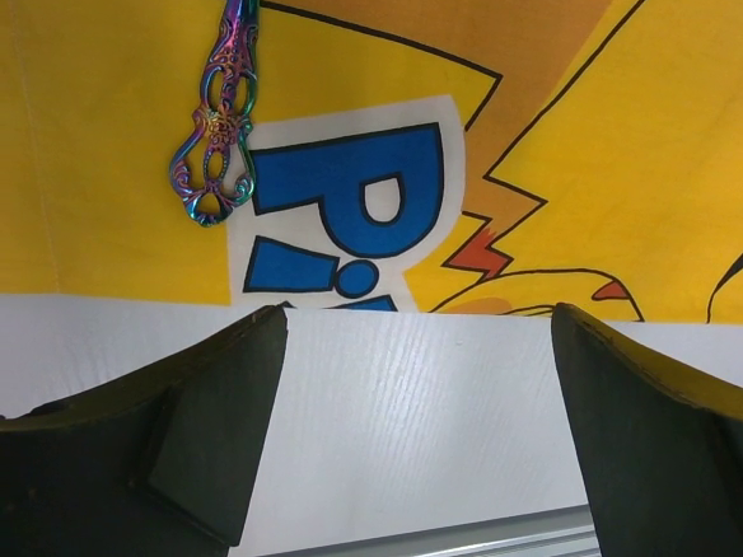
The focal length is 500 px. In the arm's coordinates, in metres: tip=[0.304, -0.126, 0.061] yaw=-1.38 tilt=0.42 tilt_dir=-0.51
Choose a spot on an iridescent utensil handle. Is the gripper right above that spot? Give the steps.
Iridescent utensil handle: at (222, 122)
Spot straight below the gripper: (384, 243)
Offset right in the image ≈ -0.048 m
Offset up in the image ≈ 0.051 m
Image right, in the arm's axes = (cos(yaw), sin(yaw)) = (cos(-1.38), sin(-1.38)) = (0.190, -0.982)
Image up, in the arm's axes = (-sin(yaw), cos(yaw)) = (0.982, 0.190)
Move = offset right · image right + offset up · image up = -0.048 · (0.190, -0.982) + 0.051 · (0.982, 0.190) = (0.041, 0.057) m
Target = tip + move = (0.304, -0.126) + (0.041, 0.057) = (0.345, -0.069) m
Distance to move = √(0.041² + 0.057²) = 0.070 m
Lined up (within 0.02 m)? 0.070 ≥ 0.02, so no
